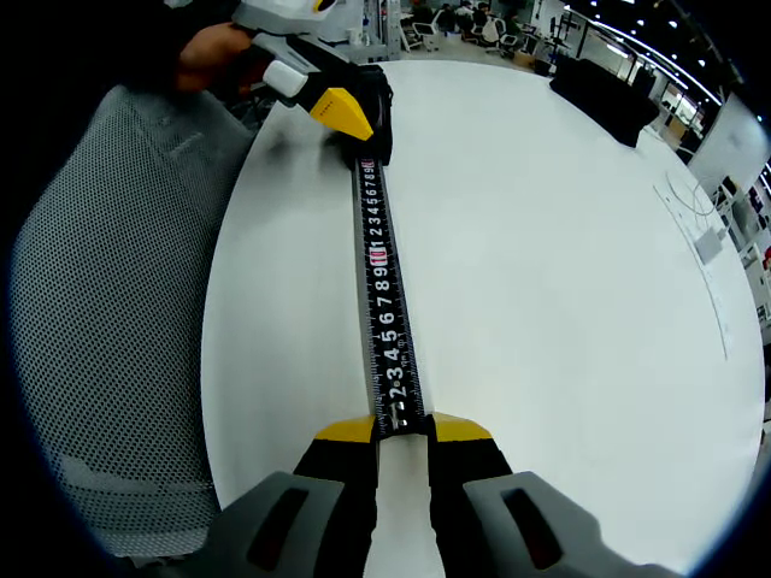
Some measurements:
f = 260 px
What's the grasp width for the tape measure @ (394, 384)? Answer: 0.9 in.
